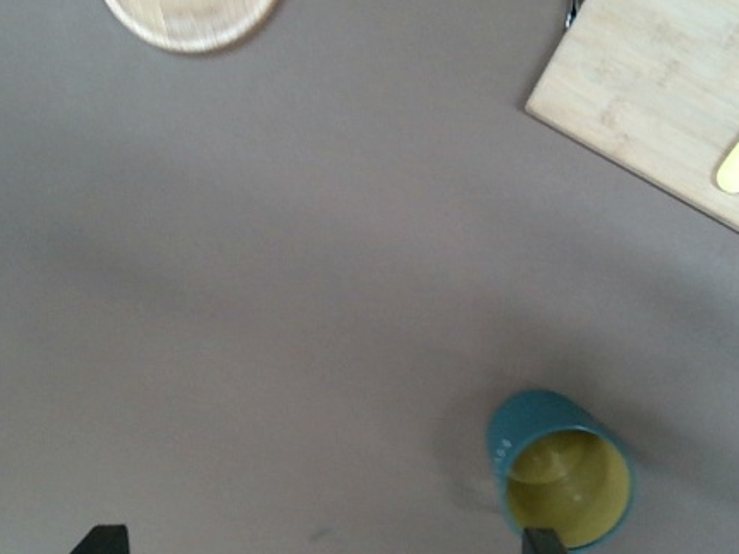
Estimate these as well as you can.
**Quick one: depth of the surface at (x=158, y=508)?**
515 millimeters

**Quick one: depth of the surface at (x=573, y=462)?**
480 millimeters

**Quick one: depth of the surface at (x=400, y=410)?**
496 millimeters

